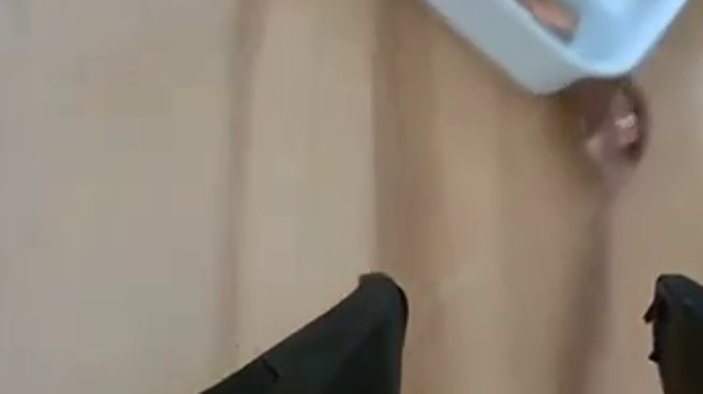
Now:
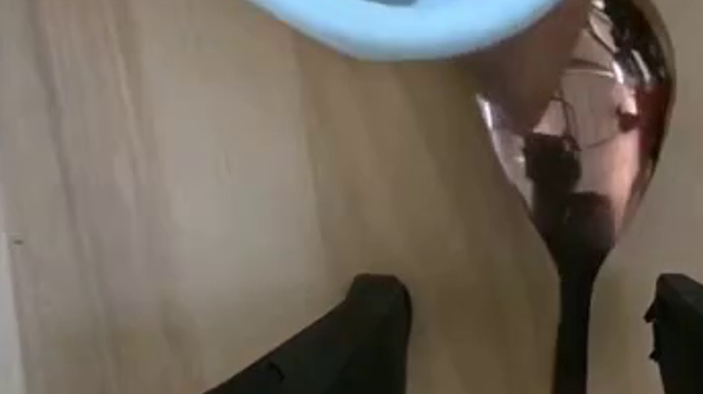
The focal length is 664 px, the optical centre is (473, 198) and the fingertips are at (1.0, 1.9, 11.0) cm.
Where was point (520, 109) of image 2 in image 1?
[591, 126]
